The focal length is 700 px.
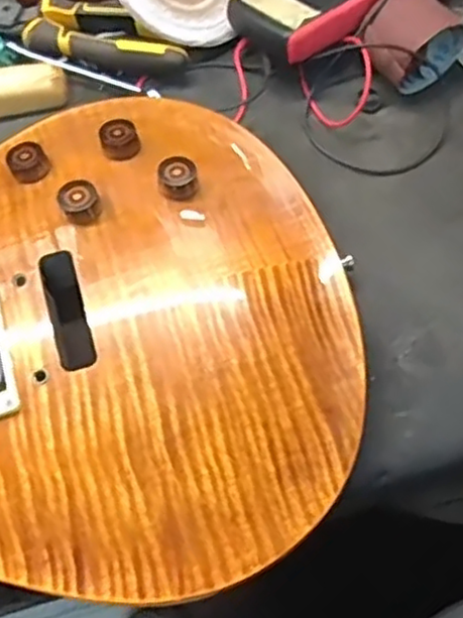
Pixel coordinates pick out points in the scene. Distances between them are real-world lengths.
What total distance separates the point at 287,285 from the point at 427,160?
0.525 feet

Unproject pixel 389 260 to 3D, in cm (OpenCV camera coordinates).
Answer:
(10.7, -3.3, 46.5)

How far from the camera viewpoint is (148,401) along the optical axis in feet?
1.275

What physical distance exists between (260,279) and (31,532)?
0.186 meters

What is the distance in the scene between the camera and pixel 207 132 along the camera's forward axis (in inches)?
18.16

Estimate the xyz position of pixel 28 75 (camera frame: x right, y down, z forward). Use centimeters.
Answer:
(-15.0, -17.4, 52.3)

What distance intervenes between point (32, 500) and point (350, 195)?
28.2 cm

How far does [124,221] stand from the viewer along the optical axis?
1.431ft

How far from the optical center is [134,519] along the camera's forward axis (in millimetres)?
372

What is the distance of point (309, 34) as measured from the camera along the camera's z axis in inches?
19.20

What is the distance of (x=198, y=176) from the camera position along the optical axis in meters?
0.445

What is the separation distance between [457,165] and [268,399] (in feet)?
0.754

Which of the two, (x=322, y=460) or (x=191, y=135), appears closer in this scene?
(x=322, y=460)

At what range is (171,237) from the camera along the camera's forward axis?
16.99 inches

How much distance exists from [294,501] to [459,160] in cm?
27.2

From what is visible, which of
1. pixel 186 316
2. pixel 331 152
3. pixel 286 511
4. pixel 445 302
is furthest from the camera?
pixel 331 152

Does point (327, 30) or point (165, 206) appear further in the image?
point (327, 30)

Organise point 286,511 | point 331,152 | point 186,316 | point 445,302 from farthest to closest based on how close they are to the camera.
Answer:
point 331,152 > point 445,302 > point 186,316 > point 286,511

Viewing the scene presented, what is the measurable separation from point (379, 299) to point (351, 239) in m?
0.047

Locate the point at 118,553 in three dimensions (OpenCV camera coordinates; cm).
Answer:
(-5.8, 12.7, 36.9)

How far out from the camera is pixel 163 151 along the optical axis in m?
0.459

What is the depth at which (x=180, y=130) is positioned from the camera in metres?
0.468

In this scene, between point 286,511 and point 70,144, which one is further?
point 70,144
